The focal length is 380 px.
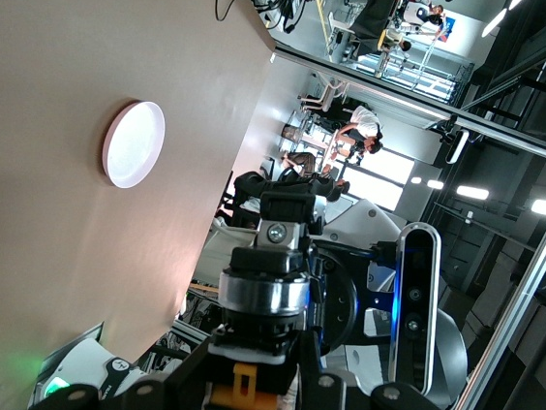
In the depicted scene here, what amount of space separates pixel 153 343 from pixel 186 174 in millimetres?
737

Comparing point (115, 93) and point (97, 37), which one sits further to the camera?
point (115, 93)

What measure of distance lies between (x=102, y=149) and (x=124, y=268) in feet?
1.283

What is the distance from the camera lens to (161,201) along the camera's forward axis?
104.5 centimetres

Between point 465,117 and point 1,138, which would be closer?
point 1,138

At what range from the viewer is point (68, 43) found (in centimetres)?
55.2

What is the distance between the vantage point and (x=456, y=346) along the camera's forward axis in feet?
0.910

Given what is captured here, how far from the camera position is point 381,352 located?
0.250 m

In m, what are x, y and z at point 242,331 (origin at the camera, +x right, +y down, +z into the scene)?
(-0.012, 0.049, 0.144)

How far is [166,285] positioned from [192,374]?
1.285 meters

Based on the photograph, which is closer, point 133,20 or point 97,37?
point 97,37

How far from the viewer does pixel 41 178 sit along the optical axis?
1.975 ft

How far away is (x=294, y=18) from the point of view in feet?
4.139

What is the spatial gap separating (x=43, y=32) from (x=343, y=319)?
53.6 centimetres

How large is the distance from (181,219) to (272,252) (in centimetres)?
112.7

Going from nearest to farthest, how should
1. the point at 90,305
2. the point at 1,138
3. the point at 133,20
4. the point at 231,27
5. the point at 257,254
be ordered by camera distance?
1. the point at 257,254
2. the point at 1,138
3. the point at 133,20
4. the point at 90,305
5. the point at 231,27

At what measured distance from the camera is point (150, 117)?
818 mm

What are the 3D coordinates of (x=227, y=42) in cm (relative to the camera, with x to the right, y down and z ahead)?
(-12.8, -45.4, 105.4)

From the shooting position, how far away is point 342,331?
24.1 centimetres

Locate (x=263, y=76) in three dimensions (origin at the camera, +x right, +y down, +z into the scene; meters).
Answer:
(-0.035, -0.506, 1.482)

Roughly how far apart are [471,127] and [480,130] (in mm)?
29

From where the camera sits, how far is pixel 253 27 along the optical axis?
3.901 feet

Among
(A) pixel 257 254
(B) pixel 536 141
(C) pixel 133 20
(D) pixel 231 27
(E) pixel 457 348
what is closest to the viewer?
(A) pixel 257 254
